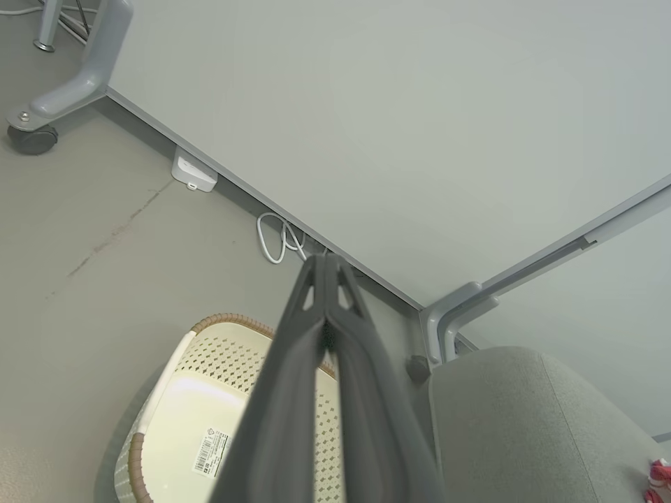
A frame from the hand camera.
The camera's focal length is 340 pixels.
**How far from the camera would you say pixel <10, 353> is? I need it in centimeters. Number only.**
39.6

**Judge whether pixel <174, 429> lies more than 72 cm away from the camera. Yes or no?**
No

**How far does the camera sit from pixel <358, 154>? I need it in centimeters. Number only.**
68.4

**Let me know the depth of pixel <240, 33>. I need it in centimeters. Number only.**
55.9

